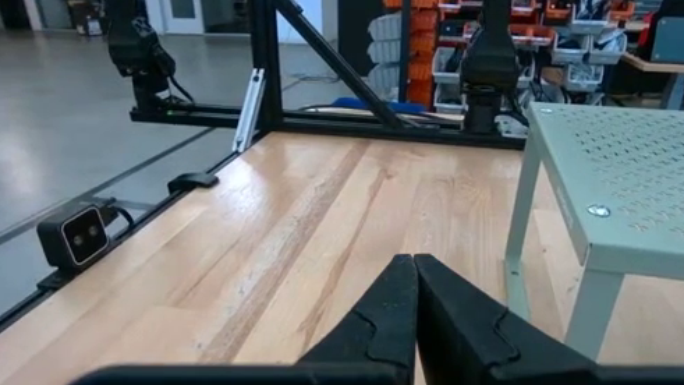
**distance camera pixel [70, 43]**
221.6 inches

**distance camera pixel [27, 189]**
101.4 inches

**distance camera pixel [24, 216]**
89.6 inches

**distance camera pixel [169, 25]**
210.1 inches

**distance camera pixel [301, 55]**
198.9 inches

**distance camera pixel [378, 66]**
114.1 inches

